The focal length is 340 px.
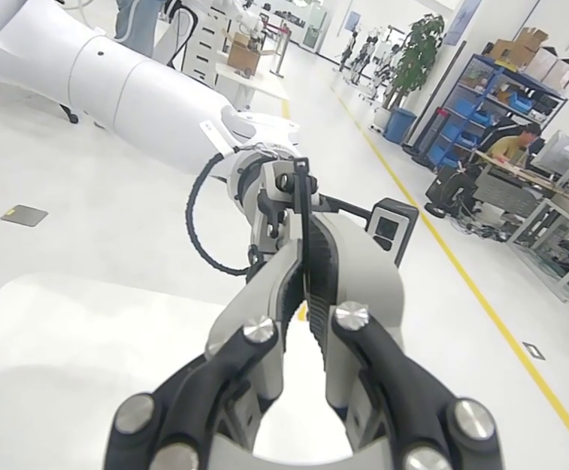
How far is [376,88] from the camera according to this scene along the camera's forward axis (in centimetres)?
627.9

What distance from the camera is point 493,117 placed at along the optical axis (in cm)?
425.7

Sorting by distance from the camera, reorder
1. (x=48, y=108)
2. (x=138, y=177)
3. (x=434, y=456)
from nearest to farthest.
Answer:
1. (x=434, y=456)
2. (x=138, y=177)
3. (x=48, y=108)

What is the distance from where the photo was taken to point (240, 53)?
2.69m

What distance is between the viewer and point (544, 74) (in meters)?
4.00

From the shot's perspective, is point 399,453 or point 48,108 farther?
point 48,108

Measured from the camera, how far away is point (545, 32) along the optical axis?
12.437ft

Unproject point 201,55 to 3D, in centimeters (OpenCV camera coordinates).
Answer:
(-74.2, -164.2, 310.8)

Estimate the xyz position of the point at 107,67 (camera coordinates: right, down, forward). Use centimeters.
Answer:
(-16.4, -15.7, 32.4)

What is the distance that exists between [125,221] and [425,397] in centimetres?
184.2

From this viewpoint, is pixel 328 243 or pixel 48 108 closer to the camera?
pixel 328 243

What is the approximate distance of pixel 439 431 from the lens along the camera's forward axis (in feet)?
0.21

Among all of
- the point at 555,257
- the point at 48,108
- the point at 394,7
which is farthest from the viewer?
the point at 394,7

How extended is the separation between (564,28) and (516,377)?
457.1 centimetres

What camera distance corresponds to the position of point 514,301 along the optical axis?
100.49 inches

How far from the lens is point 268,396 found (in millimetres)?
89

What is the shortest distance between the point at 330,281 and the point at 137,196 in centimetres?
199.6

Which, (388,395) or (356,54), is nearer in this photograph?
(388,395)

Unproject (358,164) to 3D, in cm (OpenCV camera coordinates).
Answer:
(86.2, -80.9, 380.8)

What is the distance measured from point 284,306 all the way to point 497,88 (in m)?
5.29

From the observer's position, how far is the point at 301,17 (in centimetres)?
634.8

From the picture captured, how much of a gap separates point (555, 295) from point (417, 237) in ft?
4.76

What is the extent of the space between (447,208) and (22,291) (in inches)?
148.04
